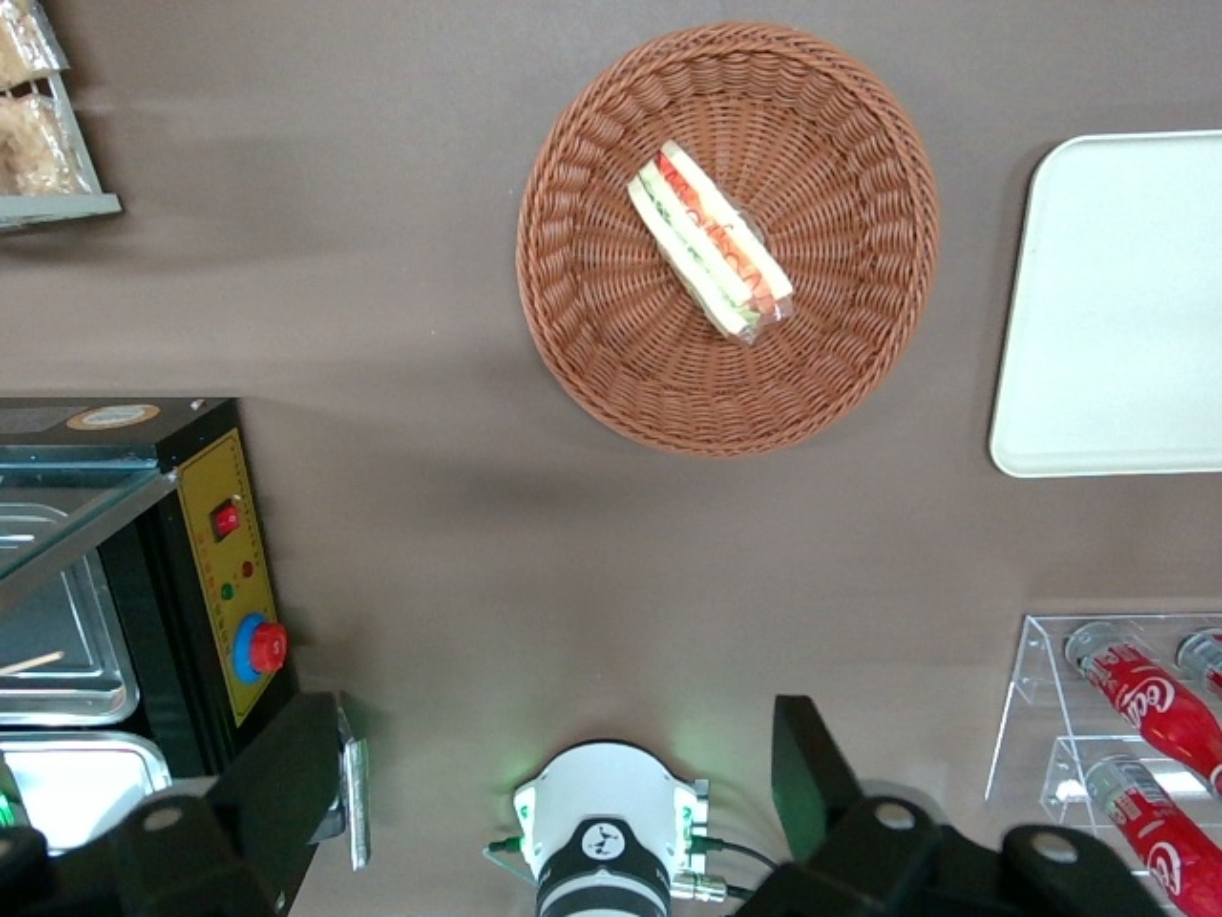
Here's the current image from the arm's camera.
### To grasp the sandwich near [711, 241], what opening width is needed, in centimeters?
5.3 centimeters

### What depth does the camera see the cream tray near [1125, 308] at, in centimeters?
57.9 centimeters

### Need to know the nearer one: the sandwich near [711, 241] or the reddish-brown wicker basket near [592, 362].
The sandwich

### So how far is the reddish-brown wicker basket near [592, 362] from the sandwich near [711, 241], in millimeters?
139 millimeters

